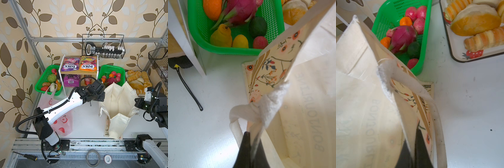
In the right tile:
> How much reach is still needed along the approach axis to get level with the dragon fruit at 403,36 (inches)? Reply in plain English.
The approach-axis offset between the TCP and the dragon fruit at 403,36 is 13.6 in.
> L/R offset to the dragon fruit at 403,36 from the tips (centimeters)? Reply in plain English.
Measured left/right from the fingertips, the dragon fruit at 403,36 sits 3.6 cm left.
